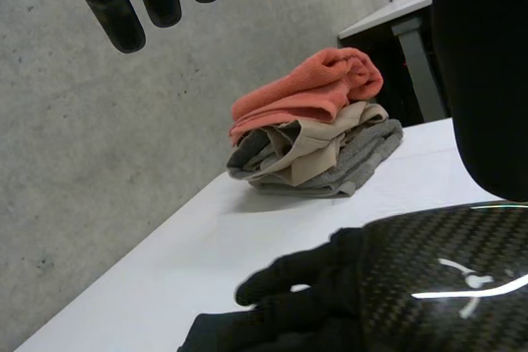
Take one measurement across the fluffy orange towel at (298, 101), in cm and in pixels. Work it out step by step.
Actual span: about 24.3 cm
Edges: (233, 141), (369, 60)
Span in pixels = sqrt((369 - 233)^2 + (141 - 60)^2) = 158 px
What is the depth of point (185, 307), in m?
0.45
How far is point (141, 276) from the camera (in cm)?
57.6
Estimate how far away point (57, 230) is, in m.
0.61
